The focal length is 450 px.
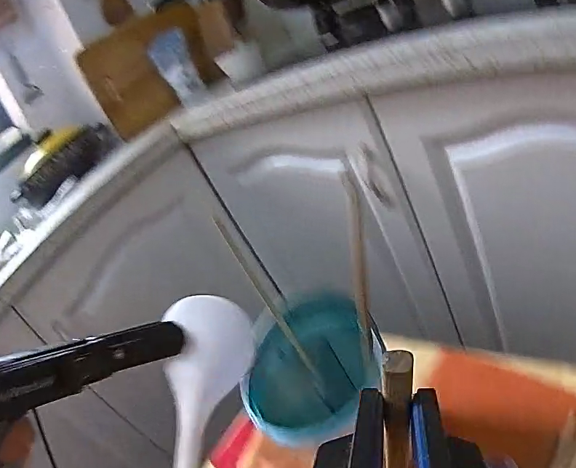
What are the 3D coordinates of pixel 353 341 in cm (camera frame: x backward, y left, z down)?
(-35.7, -5.2, 8.8)

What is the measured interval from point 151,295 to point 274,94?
45.4cm

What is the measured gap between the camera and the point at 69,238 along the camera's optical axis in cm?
72.1

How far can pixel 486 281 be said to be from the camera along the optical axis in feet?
2.151

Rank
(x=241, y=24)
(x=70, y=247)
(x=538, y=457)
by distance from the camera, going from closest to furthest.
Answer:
(x=538, y=457), (x=70, y=247), (x=241, y=24)

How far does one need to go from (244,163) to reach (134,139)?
1.296 ft

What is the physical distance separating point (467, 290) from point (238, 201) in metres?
0.489

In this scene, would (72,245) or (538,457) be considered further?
(72,245)

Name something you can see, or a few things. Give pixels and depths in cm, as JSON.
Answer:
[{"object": "teal cup", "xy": [310, 378], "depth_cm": 36.8}, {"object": "brown wooden chopstick", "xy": [399, 378], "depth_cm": 10.9}]

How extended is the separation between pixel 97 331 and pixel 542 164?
0.772m

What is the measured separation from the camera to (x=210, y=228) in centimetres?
95.1

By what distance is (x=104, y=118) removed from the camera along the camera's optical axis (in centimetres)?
115.4

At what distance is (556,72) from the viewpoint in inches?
15.46

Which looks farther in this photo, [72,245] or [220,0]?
[220,0]

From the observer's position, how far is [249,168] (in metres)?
0.830

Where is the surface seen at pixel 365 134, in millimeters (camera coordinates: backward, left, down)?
(-618, -105, -142)

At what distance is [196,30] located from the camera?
3.738ft

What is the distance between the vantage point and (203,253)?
3.083 feet
